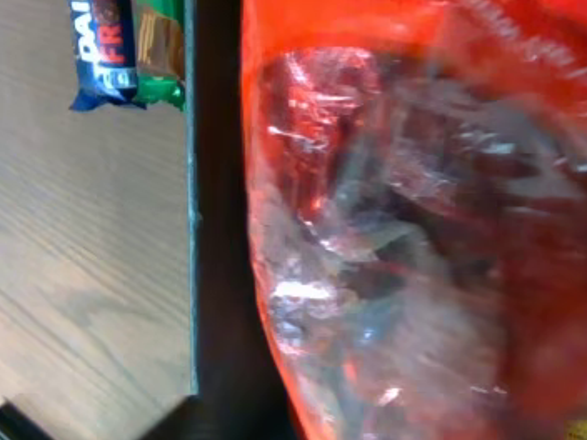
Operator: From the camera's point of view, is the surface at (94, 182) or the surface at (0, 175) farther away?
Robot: the surface at (0, 175)
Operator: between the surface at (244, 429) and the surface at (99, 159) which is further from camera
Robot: the surface at (99, 159)
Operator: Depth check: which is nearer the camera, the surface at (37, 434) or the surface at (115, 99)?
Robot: the surface at (115, 99)
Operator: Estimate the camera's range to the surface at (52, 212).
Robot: about 0.328 m
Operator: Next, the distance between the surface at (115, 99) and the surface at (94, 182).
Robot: about 0.075 m
